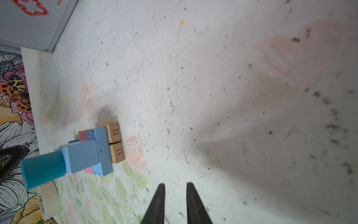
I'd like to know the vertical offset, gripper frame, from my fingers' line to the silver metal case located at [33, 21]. Up: 0.13 m.
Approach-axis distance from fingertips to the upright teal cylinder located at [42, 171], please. ~0.03 m.
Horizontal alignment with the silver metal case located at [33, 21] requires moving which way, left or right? Left.
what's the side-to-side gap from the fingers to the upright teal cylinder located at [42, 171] Left: 0.14 m.
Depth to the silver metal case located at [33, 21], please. ~0.22 m.
